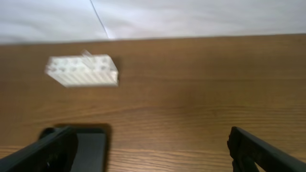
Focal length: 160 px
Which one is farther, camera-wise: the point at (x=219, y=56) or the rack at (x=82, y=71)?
the point at (x=219, y=56)
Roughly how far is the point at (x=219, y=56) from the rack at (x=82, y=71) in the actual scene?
0.431 metres
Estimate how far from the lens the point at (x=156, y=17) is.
0.489 metres
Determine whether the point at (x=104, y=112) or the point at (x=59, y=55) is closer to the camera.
the point at (x=104, y=112)
